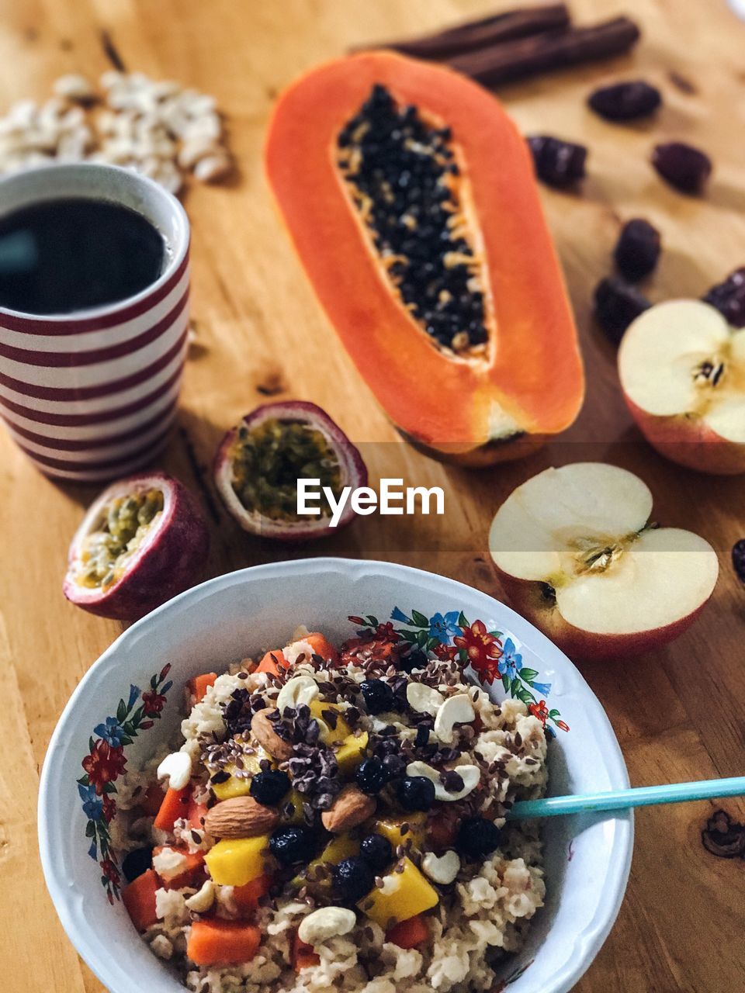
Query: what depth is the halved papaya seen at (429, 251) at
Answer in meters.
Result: 0.561
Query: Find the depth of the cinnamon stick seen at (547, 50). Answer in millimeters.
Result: 649
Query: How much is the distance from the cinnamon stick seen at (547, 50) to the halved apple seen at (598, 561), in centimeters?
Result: 27.1
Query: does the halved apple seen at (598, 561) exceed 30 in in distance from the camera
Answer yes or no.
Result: No.
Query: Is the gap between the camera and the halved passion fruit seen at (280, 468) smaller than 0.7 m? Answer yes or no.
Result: Yes.
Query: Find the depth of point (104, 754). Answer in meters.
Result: 0.437
